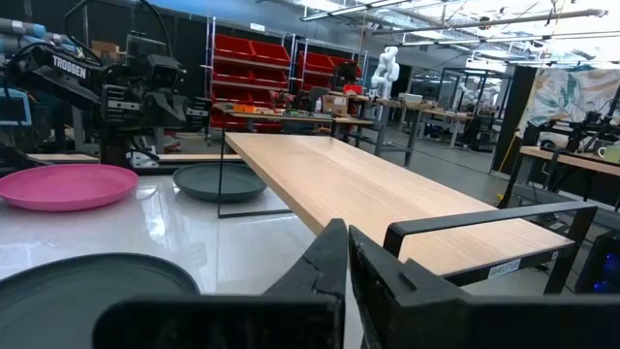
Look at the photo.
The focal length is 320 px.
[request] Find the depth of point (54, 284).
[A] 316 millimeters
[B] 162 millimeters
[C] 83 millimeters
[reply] A
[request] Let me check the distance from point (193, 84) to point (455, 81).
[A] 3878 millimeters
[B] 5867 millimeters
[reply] A
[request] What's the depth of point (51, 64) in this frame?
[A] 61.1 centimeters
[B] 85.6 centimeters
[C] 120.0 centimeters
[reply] A
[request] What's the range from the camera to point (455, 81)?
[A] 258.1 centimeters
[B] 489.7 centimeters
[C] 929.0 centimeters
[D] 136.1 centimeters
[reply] B
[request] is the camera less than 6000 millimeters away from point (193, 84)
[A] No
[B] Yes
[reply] B
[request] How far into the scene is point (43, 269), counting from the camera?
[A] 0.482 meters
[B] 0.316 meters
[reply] B
